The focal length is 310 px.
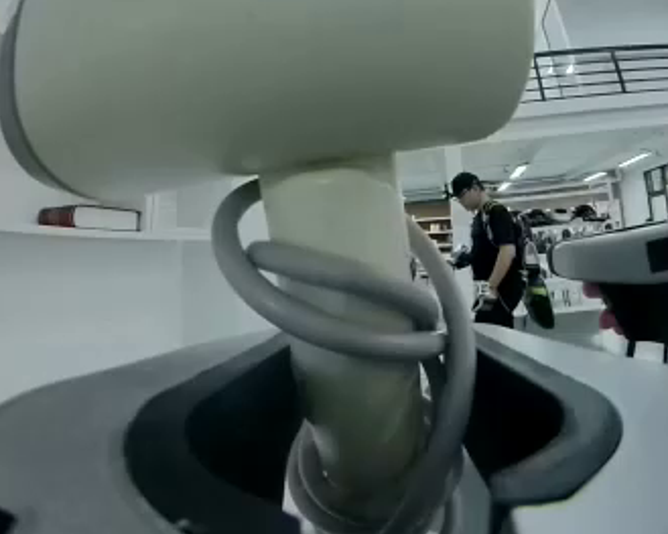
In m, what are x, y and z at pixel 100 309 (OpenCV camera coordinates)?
(-0.647, 0.151, 0.792)

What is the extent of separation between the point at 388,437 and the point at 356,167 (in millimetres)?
75

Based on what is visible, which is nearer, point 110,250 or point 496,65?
point 496,65

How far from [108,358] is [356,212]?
102.8 centimetres

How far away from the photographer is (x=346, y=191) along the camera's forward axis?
6.3cm

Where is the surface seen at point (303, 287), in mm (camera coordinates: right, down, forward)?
(-7, 5, 70)

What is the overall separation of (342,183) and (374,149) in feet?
0.03

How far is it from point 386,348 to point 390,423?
0.094 feet

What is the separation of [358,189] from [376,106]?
19 mm

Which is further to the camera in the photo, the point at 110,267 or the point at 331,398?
the point at 110,267

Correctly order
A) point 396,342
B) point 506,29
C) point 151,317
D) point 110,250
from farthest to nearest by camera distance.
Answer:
point 151,317
point 110,250
point 396,342
point 506,29

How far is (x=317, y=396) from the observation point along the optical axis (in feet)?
0.28

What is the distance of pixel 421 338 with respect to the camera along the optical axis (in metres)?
0.07

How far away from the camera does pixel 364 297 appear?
68 millimetres

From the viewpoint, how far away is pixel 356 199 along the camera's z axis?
0.06 metres

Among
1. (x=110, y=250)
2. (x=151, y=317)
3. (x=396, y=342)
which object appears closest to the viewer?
(x=396, y=342)

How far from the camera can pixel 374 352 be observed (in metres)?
0.07

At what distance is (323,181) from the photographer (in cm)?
6.2

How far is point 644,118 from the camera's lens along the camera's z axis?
2.57 metres

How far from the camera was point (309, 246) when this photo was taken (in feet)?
0.22

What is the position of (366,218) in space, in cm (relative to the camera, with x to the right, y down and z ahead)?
(0.7, -1.0, 6.4)

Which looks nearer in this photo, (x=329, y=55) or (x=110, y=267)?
(x=329, y=55)

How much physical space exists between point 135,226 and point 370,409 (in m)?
0.74
